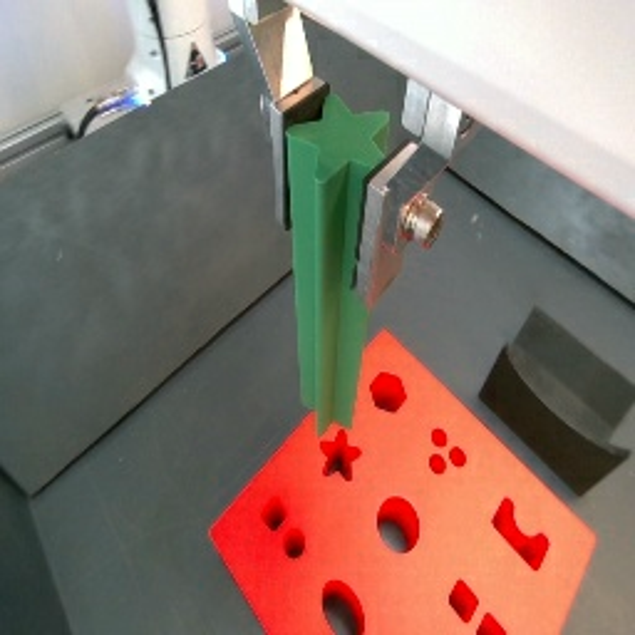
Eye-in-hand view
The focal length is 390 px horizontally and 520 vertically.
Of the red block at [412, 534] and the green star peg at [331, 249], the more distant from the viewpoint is the red block.
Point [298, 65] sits 13 cm from the camera.
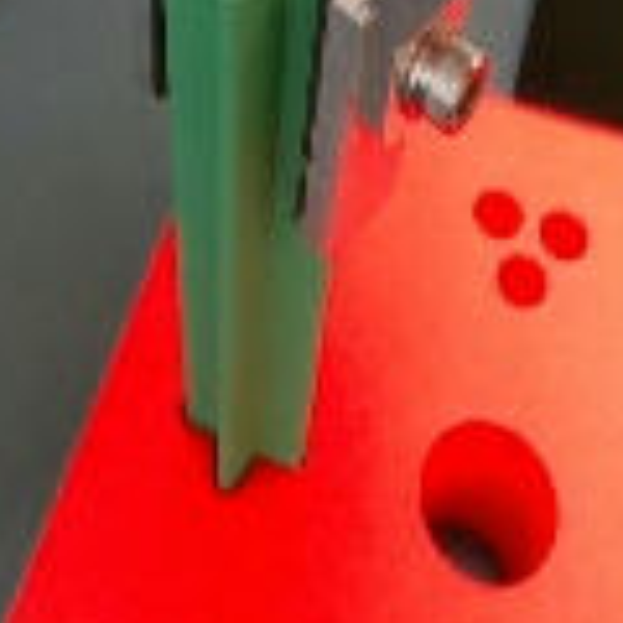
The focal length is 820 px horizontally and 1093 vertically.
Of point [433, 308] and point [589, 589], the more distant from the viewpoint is point [433, 308].
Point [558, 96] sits 34 cm from the camera.
